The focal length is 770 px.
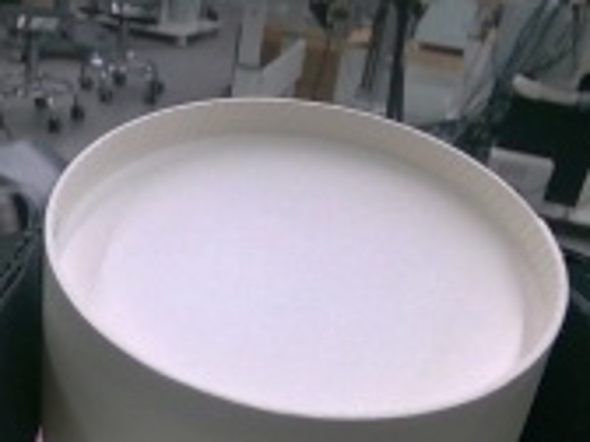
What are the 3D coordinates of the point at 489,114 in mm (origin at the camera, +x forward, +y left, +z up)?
(2899, -689, 380)

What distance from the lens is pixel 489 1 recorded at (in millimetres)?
3278

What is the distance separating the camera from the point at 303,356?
2.60 inches

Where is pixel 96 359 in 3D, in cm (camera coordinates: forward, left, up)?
(6.2, 1.7, -1.2)

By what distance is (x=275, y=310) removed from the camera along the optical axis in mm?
70

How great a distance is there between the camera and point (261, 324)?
68 millimetres

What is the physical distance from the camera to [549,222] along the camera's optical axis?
2730mm

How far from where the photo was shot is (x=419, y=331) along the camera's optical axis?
2.79 inches

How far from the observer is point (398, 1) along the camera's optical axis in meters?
1.460

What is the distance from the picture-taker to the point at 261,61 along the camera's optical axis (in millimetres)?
2643

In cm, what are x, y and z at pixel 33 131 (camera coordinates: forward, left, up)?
(269.1, 94.7, 32.5)

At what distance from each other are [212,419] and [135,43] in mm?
4131

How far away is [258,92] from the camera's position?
2.556m
